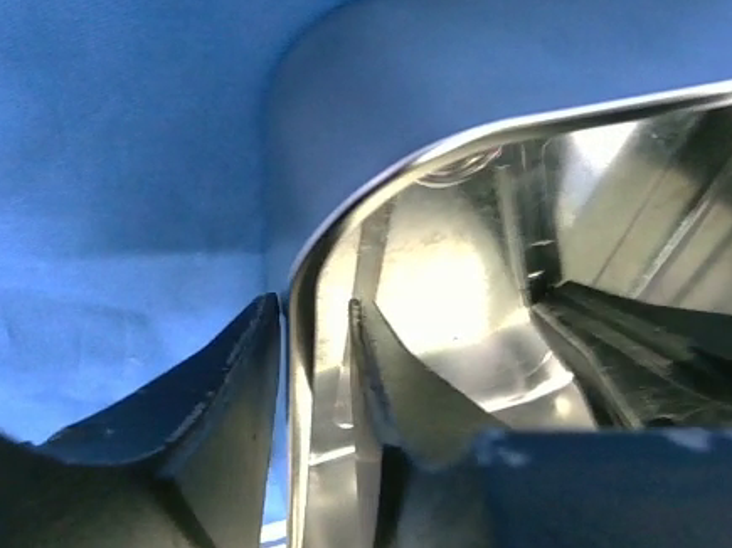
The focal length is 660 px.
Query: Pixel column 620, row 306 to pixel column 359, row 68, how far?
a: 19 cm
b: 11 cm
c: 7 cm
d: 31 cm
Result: b
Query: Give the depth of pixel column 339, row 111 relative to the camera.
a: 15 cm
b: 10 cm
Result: b
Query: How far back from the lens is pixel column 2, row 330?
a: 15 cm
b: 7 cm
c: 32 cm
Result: a
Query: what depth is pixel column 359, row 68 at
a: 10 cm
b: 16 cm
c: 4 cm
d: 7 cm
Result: a
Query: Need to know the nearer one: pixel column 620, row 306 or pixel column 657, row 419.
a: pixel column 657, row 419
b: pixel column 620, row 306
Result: a
